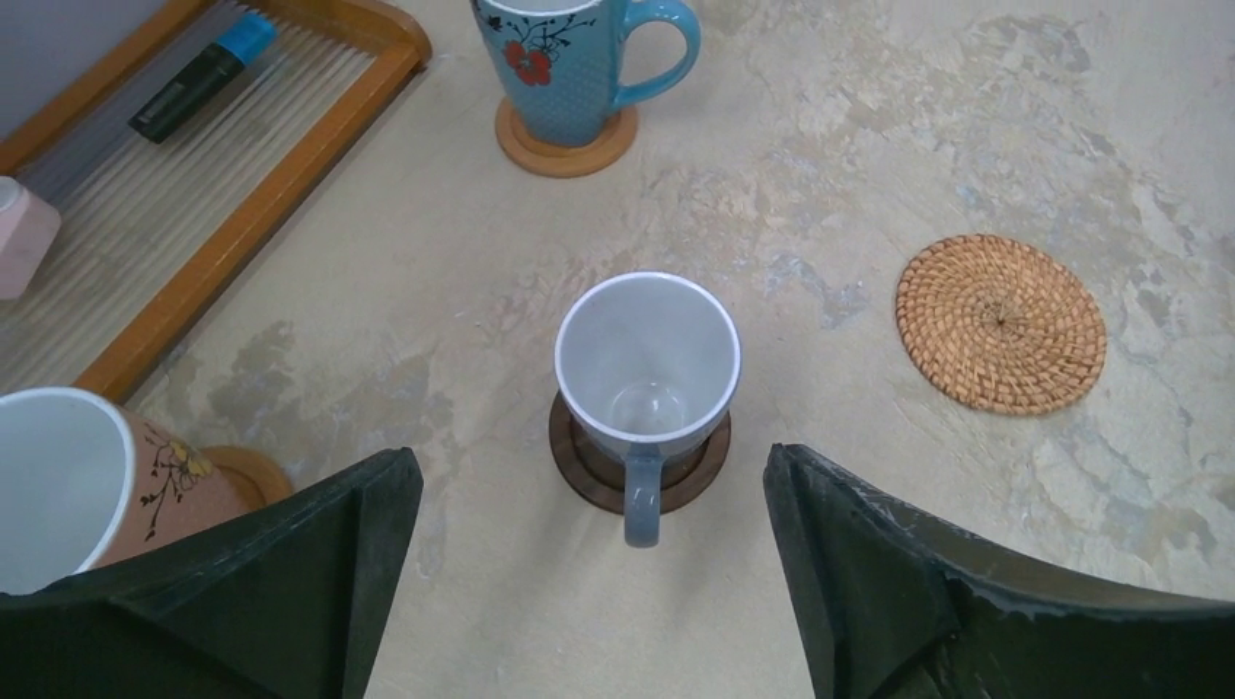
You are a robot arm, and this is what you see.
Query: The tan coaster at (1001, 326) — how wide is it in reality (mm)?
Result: roughly 107 millimeters
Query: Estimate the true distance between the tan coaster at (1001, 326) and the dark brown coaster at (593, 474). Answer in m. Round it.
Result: roughly 0.23 meters
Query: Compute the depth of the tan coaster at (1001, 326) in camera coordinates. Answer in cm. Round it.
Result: roughly 33 centimeters
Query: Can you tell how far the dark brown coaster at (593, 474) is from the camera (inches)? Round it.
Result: roughly 12 inches
